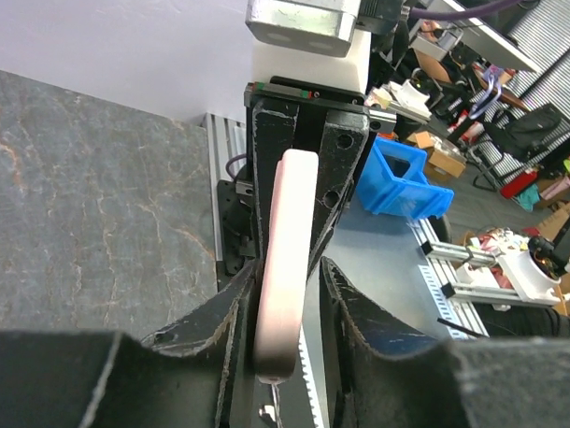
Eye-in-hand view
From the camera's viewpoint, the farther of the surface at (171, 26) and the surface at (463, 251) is the surface at (463, 251).
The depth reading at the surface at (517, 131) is 3.592 metres.
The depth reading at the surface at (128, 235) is 0.523 metres.
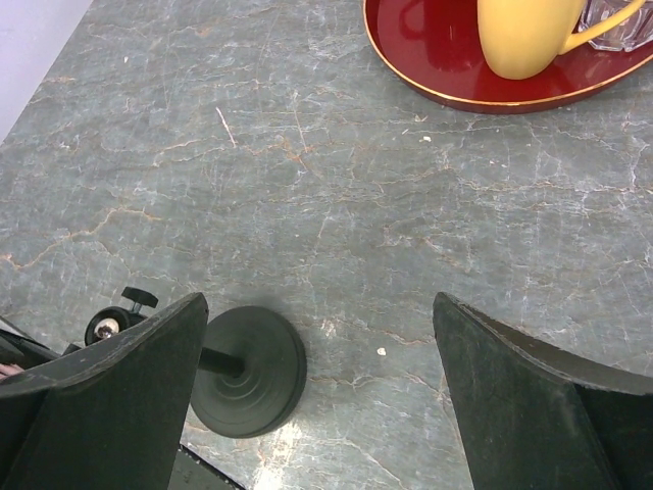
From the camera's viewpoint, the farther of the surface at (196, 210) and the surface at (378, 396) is the surface at (196, 210).
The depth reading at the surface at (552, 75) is 0.359 metres.
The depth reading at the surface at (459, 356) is 0.120 metres.
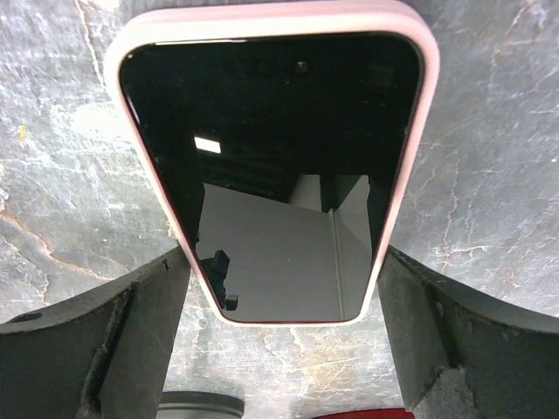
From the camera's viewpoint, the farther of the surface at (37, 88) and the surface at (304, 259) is the surface at (304, 259).
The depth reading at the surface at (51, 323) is 0.073 metres.
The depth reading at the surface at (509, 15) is 0.078 metres.
